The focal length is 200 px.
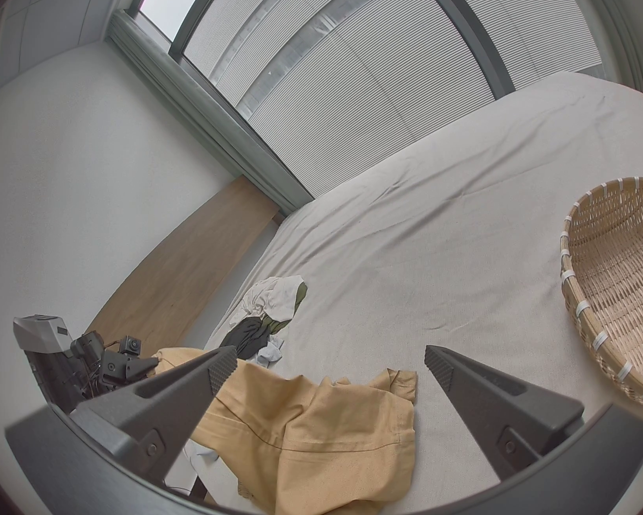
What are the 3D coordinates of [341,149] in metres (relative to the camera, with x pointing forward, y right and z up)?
(1.162, 0.119, 0.670)

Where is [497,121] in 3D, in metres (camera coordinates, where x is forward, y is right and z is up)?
(0.476, 0.619, 0.472)

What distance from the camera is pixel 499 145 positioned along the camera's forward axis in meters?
0.399

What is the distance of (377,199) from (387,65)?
2.588ft

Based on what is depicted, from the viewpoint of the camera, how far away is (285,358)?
465mm

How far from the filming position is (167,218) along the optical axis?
1003 millimetres

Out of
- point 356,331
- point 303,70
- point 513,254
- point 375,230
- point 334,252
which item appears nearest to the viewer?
point 513,254

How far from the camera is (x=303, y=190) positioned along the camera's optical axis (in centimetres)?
138.2

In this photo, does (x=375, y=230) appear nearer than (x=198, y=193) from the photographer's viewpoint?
Yes

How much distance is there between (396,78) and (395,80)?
0.038 ft

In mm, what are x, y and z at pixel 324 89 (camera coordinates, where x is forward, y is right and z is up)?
(940, 9, 945)

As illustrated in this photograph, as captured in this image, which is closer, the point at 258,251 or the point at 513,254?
the point at 513,254

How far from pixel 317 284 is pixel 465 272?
1.285ft

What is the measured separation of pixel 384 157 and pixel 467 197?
0.860 m

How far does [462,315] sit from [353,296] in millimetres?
238

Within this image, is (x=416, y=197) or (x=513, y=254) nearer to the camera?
(x=513, y=254)

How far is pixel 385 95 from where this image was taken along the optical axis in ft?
2.845

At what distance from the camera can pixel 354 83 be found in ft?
2.864

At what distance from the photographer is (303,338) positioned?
467mm

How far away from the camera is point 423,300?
0.316 m

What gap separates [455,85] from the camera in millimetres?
700

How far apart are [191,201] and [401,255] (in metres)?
1.270

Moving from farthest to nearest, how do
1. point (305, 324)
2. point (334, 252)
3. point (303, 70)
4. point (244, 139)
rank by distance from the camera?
point (244, 139)
point (303, 70)
point (334, 252)
point (305, 324)
